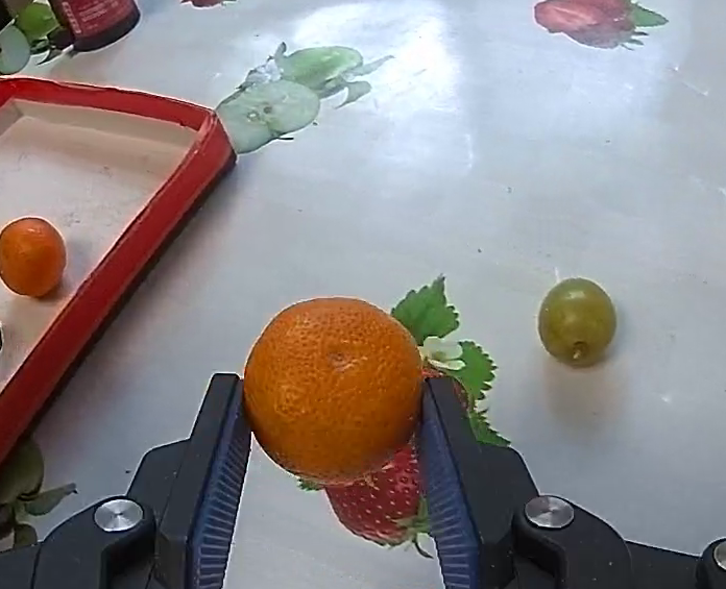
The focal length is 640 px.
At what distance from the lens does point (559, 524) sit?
75 millimetres

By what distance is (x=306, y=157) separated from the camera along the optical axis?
0.29 m

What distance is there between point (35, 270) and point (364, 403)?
200 mm

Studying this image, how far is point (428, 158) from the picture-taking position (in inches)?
10.63

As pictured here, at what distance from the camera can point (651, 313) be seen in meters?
0.21

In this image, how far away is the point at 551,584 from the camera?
0.233ft

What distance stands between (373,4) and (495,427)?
0.27 metres

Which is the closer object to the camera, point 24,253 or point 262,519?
point 262,519

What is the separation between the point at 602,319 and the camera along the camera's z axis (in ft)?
0.62

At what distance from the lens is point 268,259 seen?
0.26 metres

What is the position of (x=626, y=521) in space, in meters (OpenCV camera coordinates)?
(0.077, 0.068, 0.170)

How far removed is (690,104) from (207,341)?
0.769 feet

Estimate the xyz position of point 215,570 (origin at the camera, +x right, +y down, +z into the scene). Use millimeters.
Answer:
(-19, 38, 79)

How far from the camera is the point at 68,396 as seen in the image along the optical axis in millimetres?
234

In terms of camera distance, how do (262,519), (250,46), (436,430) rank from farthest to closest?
(250,46), (262,519), (436,430)

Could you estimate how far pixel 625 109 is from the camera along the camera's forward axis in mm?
265

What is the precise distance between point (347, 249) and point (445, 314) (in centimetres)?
5.0

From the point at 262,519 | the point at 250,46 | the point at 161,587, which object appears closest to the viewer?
the point at 161,587

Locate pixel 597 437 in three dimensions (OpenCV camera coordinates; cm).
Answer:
(7.2, 4.5, 18.7)

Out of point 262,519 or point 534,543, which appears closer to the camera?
point 534,543

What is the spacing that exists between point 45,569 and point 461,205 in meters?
0.21

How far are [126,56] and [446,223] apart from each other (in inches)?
10.61

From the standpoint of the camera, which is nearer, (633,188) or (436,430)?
(436,430)
